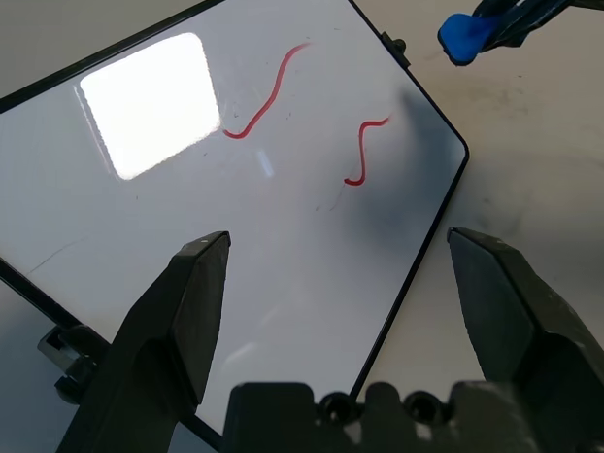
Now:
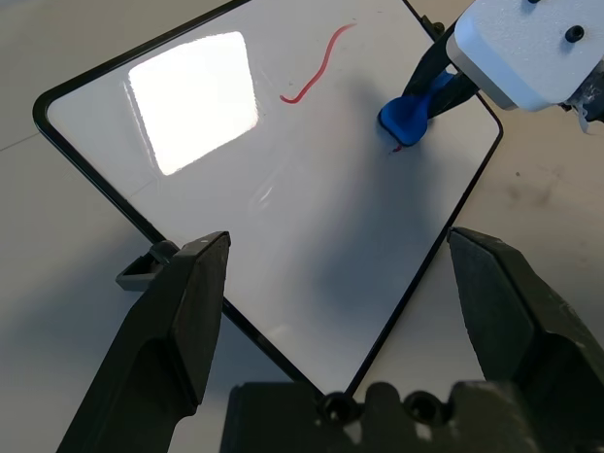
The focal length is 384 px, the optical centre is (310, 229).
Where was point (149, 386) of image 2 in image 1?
on the gripper
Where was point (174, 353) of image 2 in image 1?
on the gripper
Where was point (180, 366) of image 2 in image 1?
on the gripper
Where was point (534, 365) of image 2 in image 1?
on the gripper
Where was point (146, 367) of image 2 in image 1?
on the gripper
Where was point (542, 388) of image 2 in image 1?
on the gripper
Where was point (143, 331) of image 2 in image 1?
on the gripper
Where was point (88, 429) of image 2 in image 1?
on the gripper
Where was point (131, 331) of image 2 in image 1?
on the gripper
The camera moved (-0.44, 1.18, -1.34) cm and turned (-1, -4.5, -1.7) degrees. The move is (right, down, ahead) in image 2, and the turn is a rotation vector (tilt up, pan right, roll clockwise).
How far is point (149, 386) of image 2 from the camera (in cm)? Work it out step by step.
In image 1: it moves with the camera, so can't triangulate
Depth by eye ≈ 5.2 cm
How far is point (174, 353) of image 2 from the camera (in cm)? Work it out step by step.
In image 1: it moves with the camera, so can't triangulate
Depth by eye ≈ 5.5 cm
